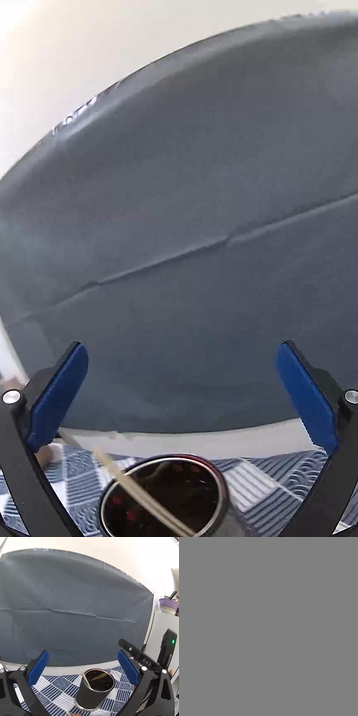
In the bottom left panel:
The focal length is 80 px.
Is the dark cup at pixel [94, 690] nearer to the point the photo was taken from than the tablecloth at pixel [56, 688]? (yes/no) Yes.
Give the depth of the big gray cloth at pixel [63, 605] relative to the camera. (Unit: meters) Close to 0.34 m.
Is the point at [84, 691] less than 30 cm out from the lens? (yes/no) Yes.
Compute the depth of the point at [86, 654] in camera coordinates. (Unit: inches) It's about 18 in away.
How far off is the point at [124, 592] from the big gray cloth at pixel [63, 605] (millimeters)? Roughly 358 mm in a straight line.
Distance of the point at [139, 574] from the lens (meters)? Its depth is about 0.46 m.
